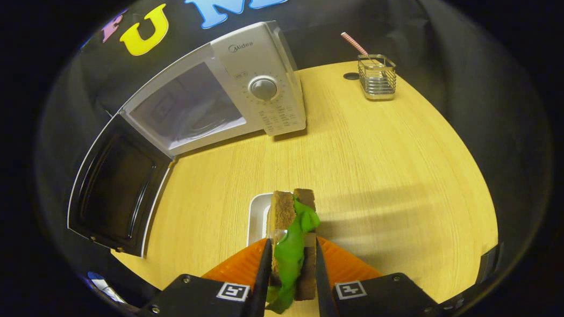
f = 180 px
### depth of the microwave at (245,85)
Give it in centimeters. Leave out the unit.
25.0

### How far off is the holder at (376,77) from whoever took this picture, in centimeters? Leave out the unit.
35.4

### How far is the spot at pixel (415,113) from me, looking through this camera, in centimeters? Leave out the unit.
29.9

### how far away is the spot at pixel (330,143) from the camera in this shot
Give it in centimeters. Leave out the unit.
33.0

### Is the spot at pixel (250,146) nearer the camera than the spot at pixel (316,60) is? (Y/N)
Y.

### depth of the spot at pixel (195,176)
Give it in centimeters. Leave out the unit.
41.2

